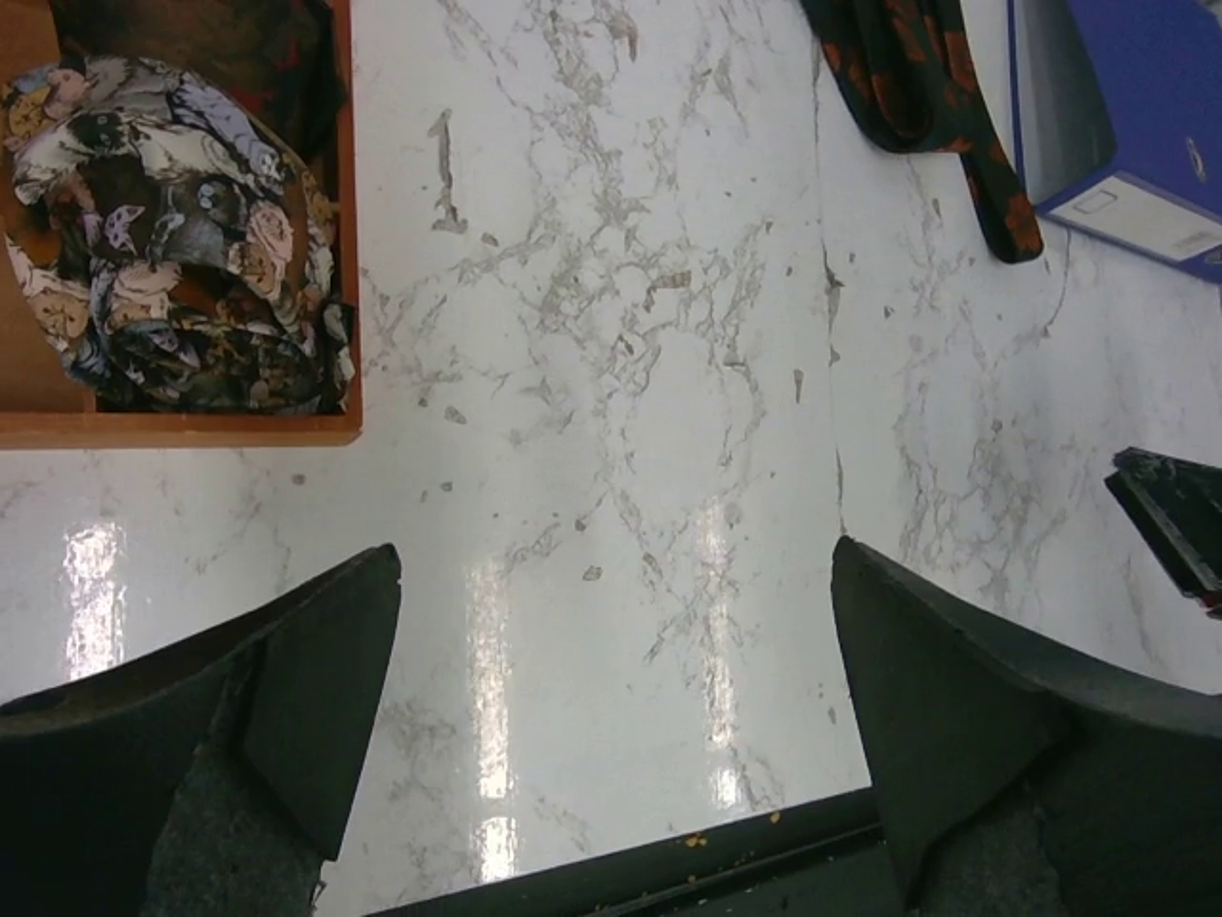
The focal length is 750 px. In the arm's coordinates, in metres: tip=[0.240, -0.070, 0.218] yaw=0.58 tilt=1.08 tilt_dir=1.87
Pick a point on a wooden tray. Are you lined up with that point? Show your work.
Wooden tray: pixel (48, 411)
Spot straight below the gripper: (399, 560)
Error right in the image ≈ -0.131 m
Error up in the image ≈ 0.054 m
Image right, in the arm's axes = (cos(yaw), sin(yaw)) = (cos(0.58), sin(0.58)) = (0.836, 0.548)
Image up, in the arm's axes = (-sin(yaw), cos(yaw)) = (-0.548, 0.836)
Move = error right × image right + error up × image up = -0.131 × (0.836, 0.548) + 0.054 × (-0.548, 0.836) = (-0.139, -0.027) m
New position = tip + move = (0.240, -0.070) + (-0.139, -0.027) = (0.101, -0.097) m
Length of the move = √((-0.139)² + (-0.027)²) = 0.142 m
Lined up (within 0.02 m)? 0.142 ≥ 0.02, so no
